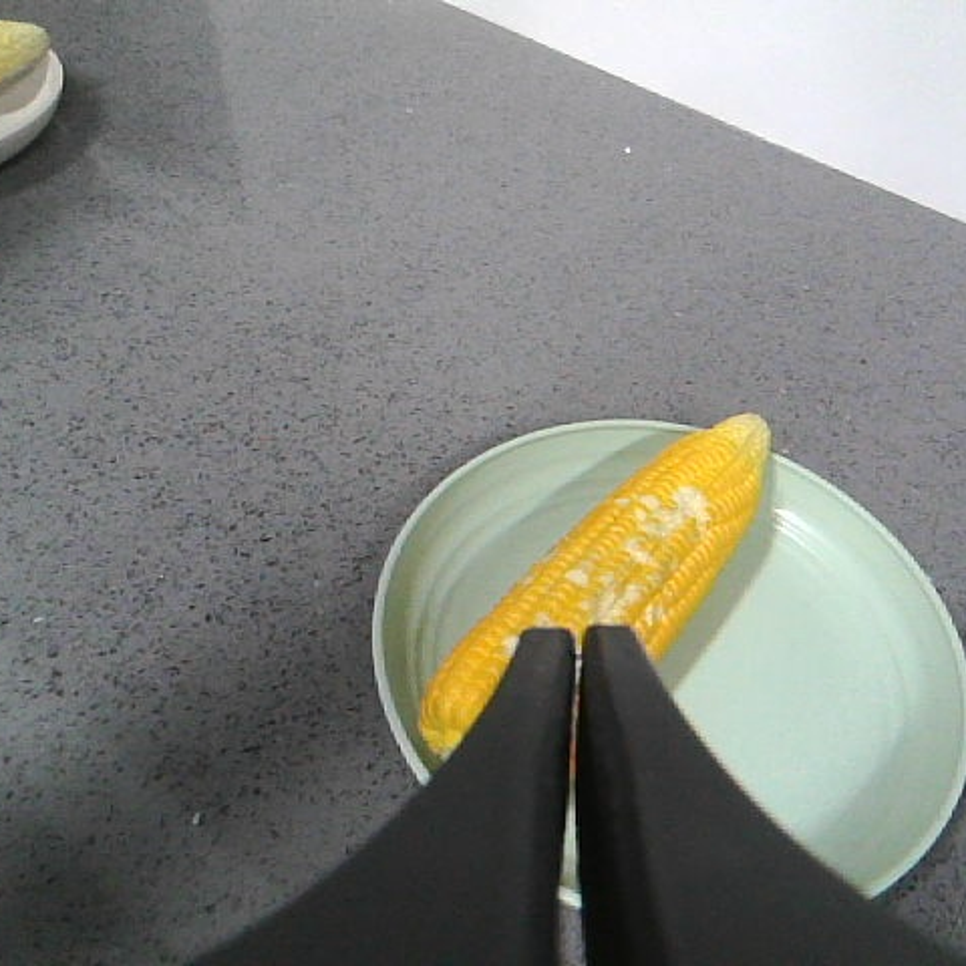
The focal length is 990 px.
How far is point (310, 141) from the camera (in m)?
0.57
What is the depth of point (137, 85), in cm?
59.1
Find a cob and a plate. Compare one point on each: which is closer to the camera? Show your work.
Cob: at (642, 562), depth: about 31.7 cm
Plate: at (816, 669), depth: about 35.2 cm
Depths: 31.7 < 35.2
Closer: cob
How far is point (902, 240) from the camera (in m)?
0.59
